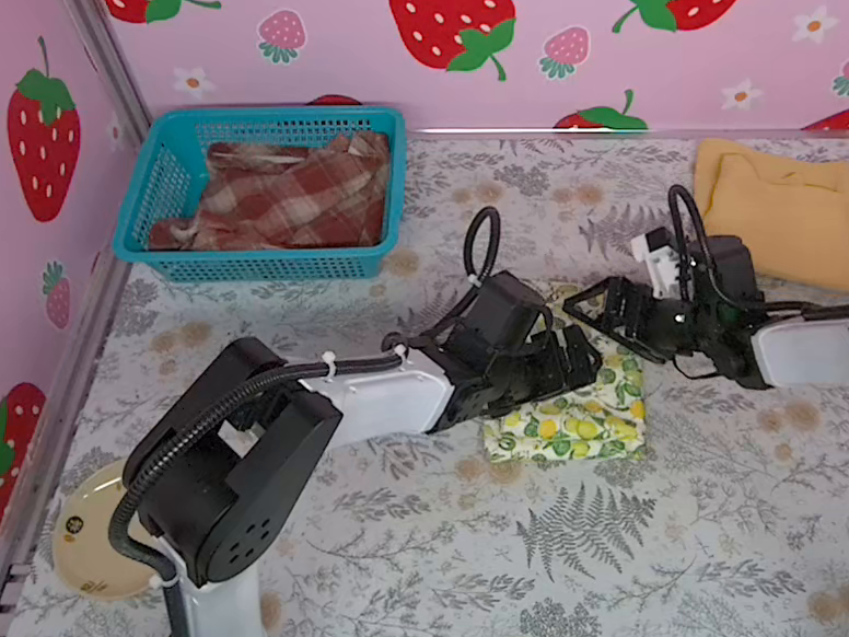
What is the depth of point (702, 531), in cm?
86.5
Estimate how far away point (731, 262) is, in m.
0.808
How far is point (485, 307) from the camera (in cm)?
75.0
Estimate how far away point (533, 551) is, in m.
0.851
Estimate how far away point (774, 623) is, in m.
0.806
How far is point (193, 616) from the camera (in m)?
0.564
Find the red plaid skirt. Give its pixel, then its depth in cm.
(323, 195), 110.7 cm
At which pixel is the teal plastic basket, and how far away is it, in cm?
(173, 162), 113.4 cm
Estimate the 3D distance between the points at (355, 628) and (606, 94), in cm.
79.3
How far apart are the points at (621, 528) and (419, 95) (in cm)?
67.0
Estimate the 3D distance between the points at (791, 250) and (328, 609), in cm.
73.1
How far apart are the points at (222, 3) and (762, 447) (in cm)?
89.9
